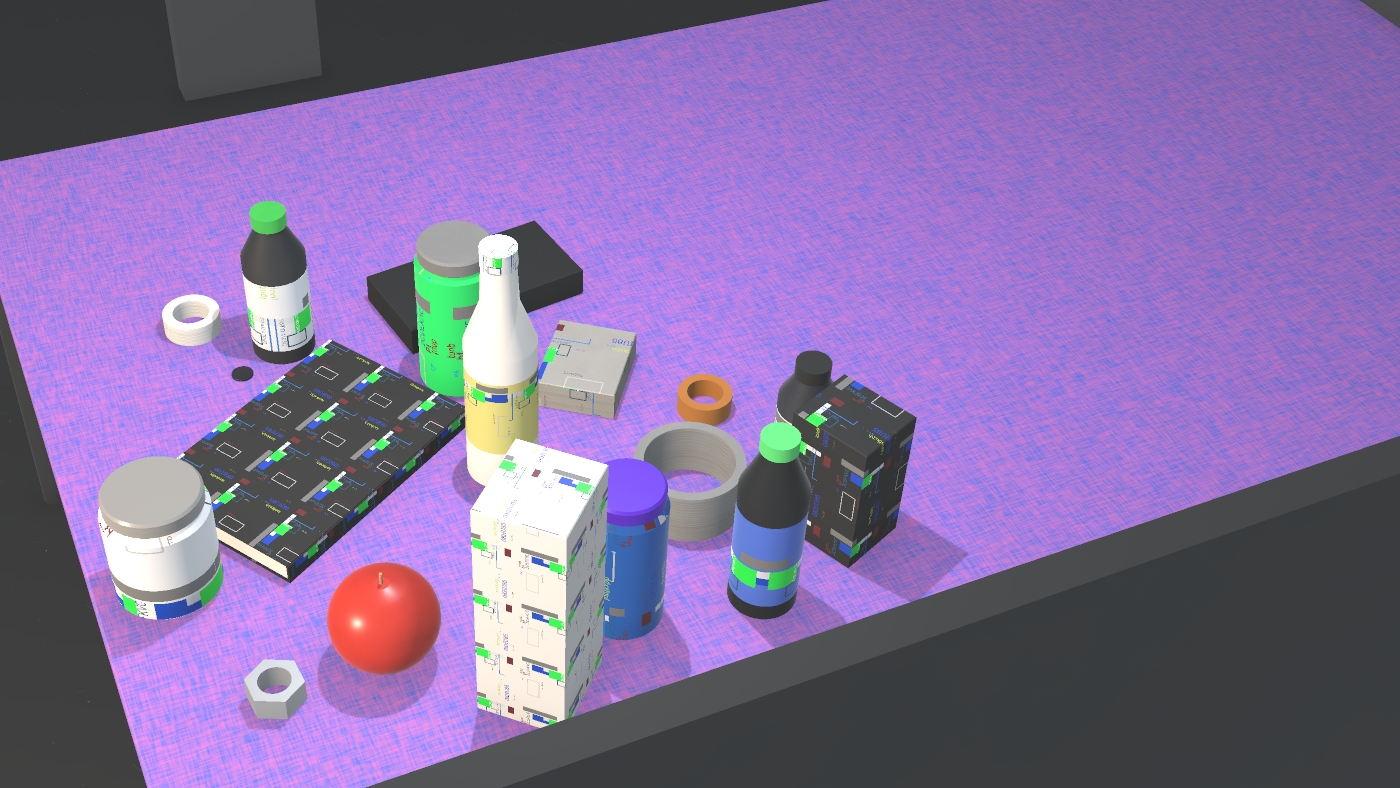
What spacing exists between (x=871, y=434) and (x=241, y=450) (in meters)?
0.523

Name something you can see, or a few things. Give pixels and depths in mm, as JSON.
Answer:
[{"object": "book", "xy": [317, 455], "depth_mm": 1471}]

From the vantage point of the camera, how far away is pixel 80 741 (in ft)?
6.764

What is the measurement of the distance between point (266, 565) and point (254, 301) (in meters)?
0.261

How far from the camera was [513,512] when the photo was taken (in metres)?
1.172

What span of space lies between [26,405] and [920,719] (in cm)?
173.5

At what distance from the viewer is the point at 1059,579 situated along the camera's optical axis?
0.759 m

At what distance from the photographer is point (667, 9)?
339.8 centimetres

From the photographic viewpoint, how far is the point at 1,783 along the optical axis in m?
2.013

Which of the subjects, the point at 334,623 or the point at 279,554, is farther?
the point at 279,554

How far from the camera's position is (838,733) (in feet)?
2.447

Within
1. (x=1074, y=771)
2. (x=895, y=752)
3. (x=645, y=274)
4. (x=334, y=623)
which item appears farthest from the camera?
(x=645, y=274)

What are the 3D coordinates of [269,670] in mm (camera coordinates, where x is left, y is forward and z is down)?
(316, 1303, 203)

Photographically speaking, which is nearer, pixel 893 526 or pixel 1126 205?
pixel 893 526

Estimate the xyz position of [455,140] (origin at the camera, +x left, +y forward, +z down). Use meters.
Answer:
(0.257, 1.861, -0.266)

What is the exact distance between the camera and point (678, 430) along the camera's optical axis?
1.480 metres

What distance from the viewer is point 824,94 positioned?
197.0 cm

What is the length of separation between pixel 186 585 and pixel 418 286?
321 millimetres
